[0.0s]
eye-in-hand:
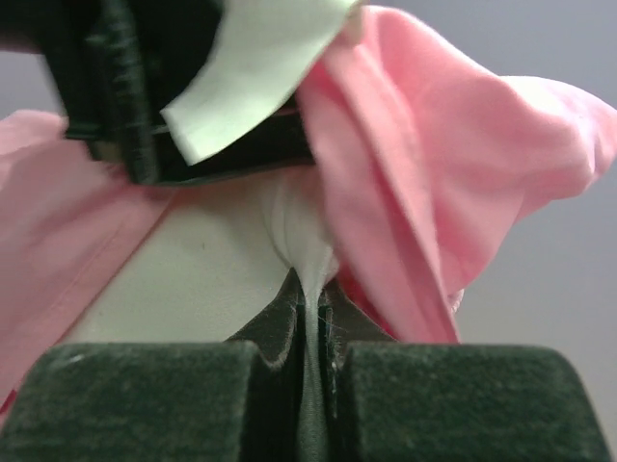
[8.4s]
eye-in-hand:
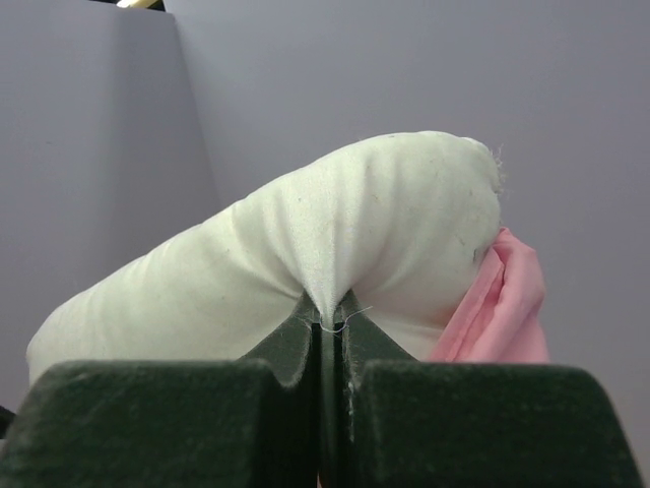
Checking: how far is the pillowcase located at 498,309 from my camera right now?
16.0 centimeters
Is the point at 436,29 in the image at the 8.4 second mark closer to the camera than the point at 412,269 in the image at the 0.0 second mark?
no
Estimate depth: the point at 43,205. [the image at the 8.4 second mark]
61.4 centimeters
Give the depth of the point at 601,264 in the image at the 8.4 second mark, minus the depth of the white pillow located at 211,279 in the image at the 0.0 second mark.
34.3 centimeters
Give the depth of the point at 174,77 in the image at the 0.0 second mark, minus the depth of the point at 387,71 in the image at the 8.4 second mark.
-46.8 centimeters
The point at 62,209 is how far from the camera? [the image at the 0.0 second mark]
15.5 centimeters
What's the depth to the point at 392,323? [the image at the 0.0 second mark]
12.6 centimeters
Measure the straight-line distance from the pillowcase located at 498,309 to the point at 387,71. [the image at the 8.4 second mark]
50.7 centimeters
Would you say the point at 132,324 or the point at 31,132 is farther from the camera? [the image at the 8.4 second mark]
the point at 31,132
